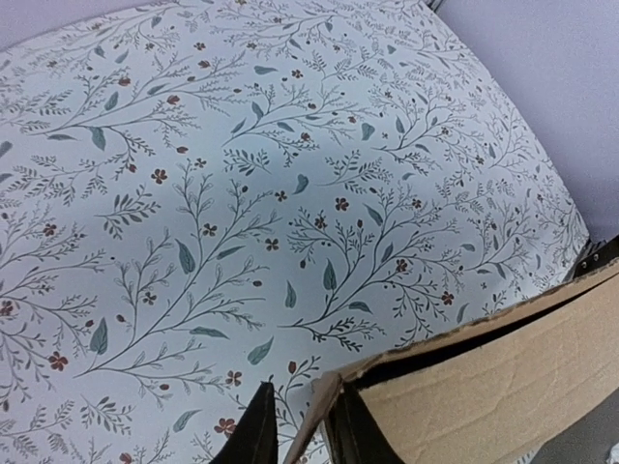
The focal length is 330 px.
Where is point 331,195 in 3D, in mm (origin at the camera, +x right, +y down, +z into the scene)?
(27, -35, 363)

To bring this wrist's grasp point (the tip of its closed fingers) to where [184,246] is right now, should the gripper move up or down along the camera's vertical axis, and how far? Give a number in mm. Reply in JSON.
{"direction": "up", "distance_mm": 34}

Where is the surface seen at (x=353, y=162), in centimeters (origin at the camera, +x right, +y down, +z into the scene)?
(5.7, -7.7, 39.0)

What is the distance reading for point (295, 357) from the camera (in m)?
0.29

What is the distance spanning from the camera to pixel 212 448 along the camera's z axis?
0.772 feet

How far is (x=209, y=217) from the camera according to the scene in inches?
12.31

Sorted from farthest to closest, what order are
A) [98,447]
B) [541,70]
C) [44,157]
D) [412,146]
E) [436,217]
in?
1. [541,70]
2. [412,146]
3. [436,217]
4. [44,157]
5. [98,447]

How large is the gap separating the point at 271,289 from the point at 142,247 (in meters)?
0.13

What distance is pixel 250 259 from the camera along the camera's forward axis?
12.22 inches

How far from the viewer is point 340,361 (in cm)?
29.9

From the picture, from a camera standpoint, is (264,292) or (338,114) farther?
(338,114)

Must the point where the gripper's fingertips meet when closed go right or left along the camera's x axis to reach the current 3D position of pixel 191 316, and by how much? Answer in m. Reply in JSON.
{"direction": "left", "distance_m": 0.103}

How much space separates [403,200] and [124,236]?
12.42 inches

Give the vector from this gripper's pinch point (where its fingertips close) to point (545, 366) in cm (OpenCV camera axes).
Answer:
(11.0, 1.2, 2.3)

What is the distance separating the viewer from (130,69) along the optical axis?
0.35 meters

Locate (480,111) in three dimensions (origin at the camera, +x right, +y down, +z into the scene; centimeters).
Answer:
(32.6, -21.6, 53.4)

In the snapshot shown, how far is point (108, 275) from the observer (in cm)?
26.3

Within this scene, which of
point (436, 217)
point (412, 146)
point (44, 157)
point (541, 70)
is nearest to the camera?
point (44, 157)

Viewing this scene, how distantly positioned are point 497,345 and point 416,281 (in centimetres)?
24.2

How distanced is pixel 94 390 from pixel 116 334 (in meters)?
0.06

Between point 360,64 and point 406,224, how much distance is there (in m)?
0.27

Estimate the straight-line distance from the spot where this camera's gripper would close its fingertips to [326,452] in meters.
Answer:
0.23

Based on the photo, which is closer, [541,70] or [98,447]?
[98,447]

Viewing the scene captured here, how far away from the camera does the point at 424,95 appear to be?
49.0 centimetres

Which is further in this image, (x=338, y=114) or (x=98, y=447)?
(x=338, y=114)

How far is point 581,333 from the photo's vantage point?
0.398 ft

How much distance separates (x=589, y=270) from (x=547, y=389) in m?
0.24
